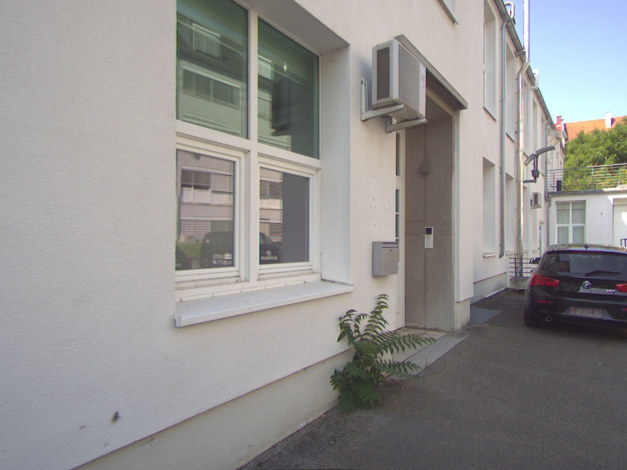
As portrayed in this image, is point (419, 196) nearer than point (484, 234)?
Yes

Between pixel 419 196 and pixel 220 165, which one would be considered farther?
pixel 419 196

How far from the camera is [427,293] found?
620cm

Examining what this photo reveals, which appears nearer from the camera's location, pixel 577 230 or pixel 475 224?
pixel 475 224

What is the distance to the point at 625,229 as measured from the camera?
18.4 m

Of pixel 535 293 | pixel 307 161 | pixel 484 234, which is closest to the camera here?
pixel 307 161

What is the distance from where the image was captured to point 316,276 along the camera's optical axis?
3.63 meters

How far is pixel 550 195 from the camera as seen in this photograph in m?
19.6

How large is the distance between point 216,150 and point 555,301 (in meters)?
5.68

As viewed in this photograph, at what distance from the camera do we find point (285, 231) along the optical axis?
3936 mm

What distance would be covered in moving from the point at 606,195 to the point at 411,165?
17.3 metres

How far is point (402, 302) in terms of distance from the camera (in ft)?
21.0

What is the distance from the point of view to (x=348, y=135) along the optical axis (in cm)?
348

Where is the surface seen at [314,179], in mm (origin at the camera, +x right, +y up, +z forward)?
(12, 503, 3663)

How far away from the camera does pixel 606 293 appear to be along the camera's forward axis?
558cm

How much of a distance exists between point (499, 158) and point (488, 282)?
349 cm

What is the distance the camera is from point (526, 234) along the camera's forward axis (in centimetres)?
1510

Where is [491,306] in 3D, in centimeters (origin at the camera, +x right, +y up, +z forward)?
(387, -150, 829)

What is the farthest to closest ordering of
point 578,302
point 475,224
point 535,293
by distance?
point 475,224, point 535,293, point 578,302

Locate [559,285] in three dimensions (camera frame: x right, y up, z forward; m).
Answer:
(3.84, -0.75, 5.92)

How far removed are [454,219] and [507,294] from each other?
16.4 ft

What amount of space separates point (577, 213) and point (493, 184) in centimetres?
1214

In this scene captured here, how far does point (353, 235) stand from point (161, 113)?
6.42 feet
